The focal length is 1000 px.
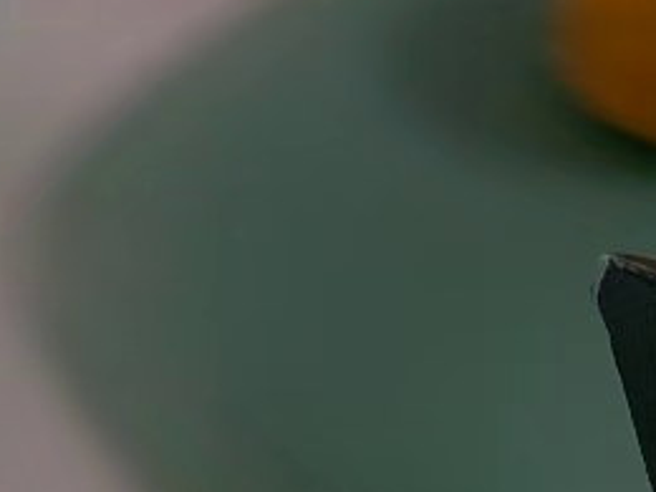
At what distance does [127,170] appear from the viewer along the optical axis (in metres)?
0.20

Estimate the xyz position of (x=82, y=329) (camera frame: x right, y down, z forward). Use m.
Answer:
(-0.043, 0.015, 0.172)

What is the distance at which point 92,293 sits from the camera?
0.18 metres

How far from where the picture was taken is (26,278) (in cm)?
17.8

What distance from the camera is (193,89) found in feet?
0.71

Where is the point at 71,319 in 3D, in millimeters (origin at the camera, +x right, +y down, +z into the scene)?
(-45, 13, 174)

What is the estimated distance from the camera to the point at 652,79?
7.68 inches

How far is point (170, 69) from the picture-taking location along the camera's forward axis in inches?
8.71

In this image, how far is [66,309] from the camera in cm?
17.5

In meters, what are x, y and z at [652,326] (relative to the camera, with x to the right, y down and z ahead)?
(0.029, 0.007, 0.098)

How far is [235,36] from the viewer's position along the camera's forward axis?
0.23 metres

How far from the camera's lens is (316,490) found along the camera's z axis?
157 mm
